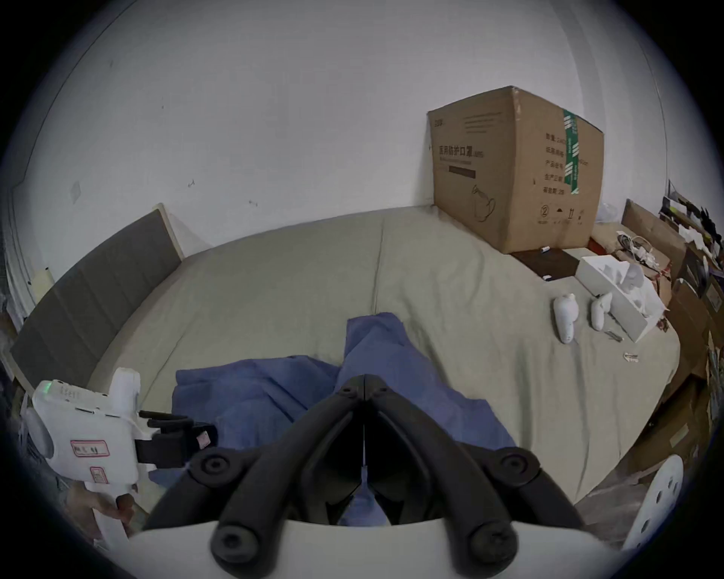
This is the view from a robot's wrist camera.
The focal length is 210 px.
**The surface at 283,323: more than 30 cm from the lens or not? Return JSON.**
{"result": true}

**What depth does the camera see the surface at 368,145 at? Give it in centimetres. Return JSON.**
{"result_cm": 86.2}

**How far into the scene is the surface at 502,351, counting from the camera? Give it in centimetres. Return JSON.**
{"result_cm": 29.4}

